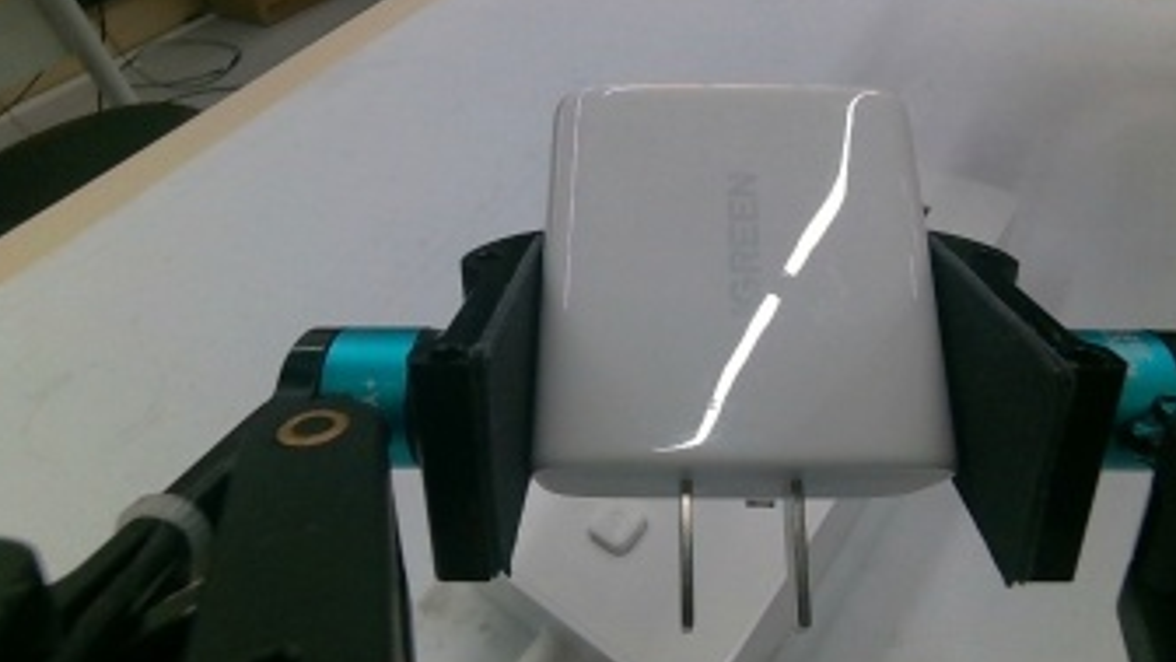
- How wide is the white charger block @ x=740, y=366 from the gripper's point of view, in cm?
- ~4.8 cm
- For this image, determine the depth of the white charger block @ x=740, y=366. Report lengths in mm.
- ~88 mm
